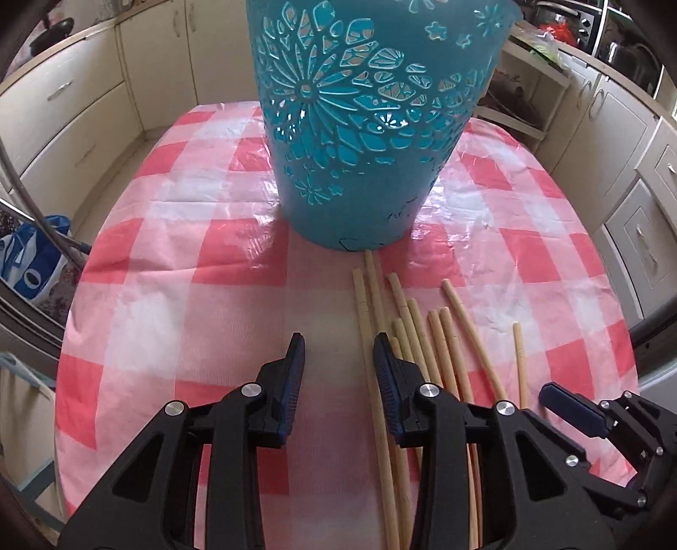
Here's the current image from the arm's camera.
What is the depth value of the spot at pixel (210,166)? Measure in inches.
About 7.7 inches.
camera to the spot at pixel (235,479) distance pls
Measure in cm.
Around 4.3 centimeters.
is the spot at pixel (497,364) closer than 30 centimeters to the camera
yes
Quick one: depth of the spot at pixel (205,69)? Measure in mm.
It's about 731 millimeters away.
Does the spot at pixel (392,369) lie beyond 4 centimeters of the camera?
yes
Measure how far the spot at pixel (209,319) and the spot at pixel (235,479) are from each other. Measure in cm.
Around 9.9 centimeters, point to point.
